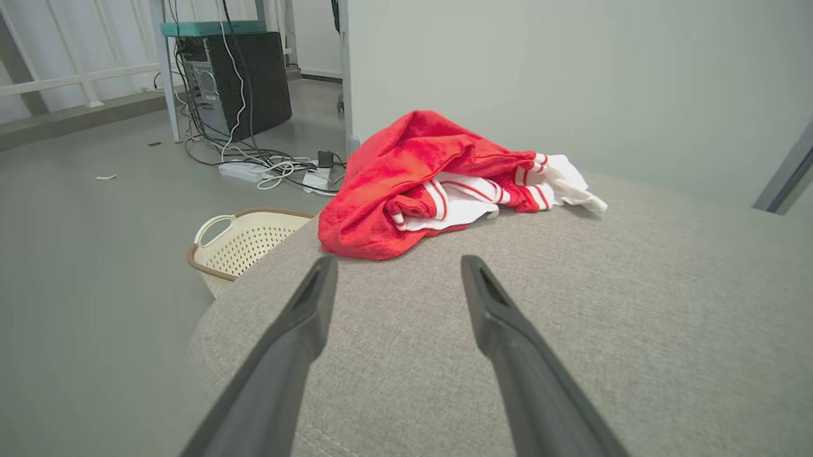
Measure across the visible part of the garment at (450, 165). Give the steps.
True span ≈ 11.8 cm
Endpoints: (439, 115), (464, 228)
Span in the image = √((464 − 439)² + (228 − 115)²) = 116 px
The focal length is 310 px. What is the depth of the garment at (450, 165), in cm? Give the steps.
Depth = focal length × true span ÷ span in the image = 310 × 11.8 ÷ 116 = 31.5 cm
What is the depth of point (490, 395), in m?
0.18
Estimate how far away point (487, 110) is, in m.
0.73
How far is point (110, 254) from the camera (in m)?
0.78
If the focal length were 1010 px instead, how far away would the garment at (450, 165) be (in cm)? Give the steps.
Depth = focal length × true span ÷ span in the image = 1010 × 11.8 ÷ 116 = 102.7 cm
